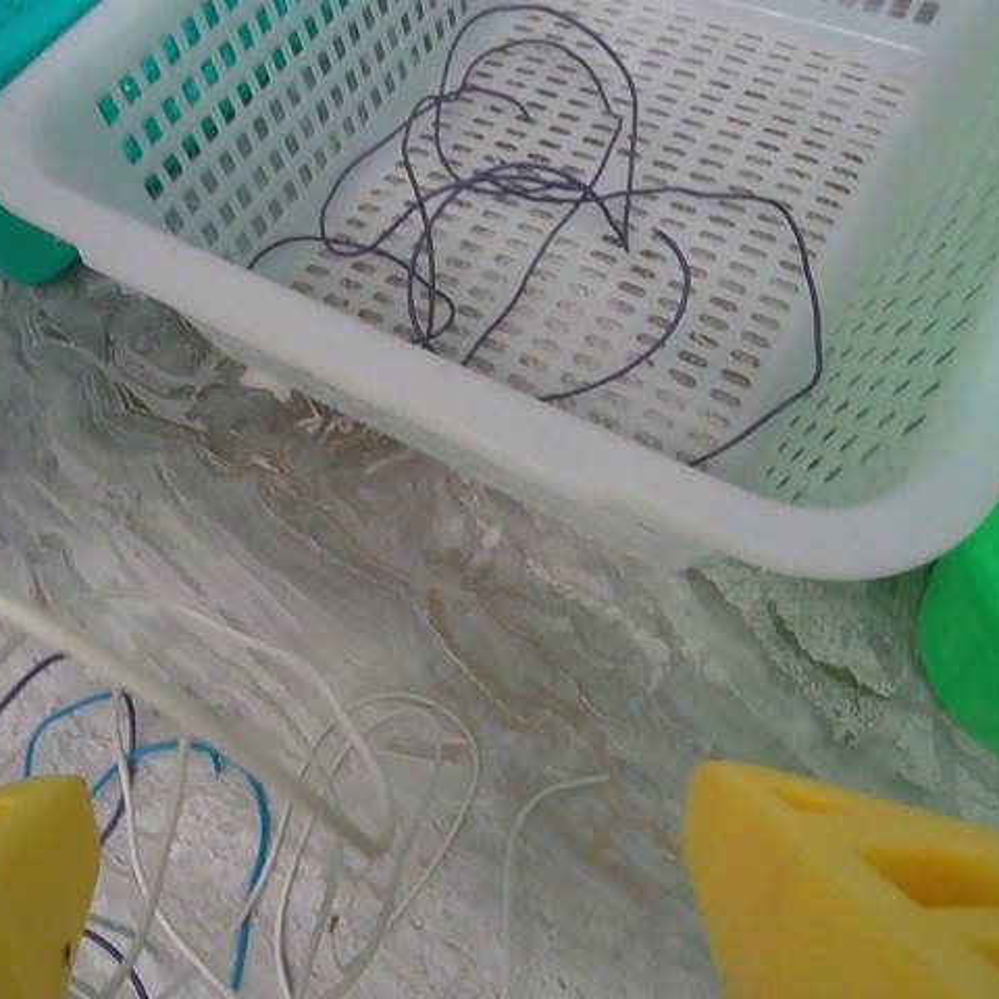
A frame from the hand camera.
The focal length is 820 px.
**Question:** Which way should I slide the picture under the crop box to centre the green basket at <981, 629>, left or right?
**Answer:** left

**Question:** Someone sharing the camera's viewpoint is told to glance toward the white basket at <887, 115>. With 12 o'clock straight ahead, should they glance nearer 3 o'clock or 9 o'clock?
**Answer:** 3 o'clock

